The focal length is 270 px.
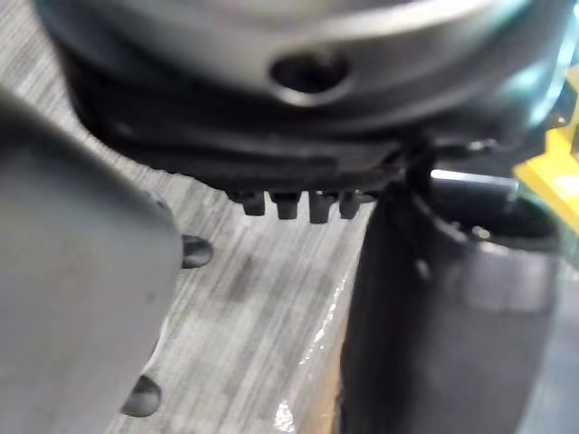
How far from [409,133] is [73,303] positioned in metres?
0.13

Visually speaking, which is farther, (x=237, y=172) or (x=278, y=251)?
(x=278, y=251)

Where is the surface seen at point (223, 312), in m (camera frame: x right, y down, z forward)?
(-0.171, 0.178, 0.592)

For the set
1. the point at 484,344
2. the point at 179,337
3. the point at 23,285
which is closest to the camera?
the point at 484,344

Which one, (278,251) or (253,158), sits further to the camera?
(278,251)

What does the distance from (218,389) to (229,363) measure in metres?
0.06

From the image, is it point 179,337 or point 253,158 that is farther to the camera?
point 179,337

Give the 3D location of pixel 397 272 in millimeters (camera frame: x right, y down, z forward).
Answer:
(18, 8, 51)

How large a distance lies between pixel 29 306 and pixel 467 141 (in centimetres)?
13.5

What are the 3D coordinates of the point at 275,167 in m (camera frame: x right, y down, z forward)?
(-0.006, -0.014, 0.059)

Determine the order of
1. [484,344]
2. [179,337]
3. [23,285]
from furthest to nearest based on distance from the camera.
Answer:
[179,337], [23,285], [484,344]

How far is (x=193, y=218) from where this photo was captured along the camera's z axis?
0.56 meters

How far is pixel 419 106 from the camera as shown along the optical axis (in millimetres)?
46

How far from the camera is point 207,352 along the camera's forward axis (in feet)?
1.92

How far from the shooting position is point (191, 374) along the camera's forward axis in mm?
573

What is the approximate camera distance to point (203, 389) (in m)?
0.58

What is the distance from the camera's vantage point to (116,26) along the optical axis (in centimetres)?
3.9

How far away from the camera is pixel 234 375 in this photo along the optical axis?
0.61 metres

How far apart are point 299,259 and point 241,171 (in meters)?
0.60

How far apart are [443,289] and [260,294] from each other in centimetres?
60.4

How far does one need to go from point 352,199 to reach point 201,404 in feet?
2.15

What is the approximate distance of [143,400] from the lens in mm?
441

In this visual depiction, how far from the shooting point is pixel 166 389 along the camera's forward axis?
1.815ft
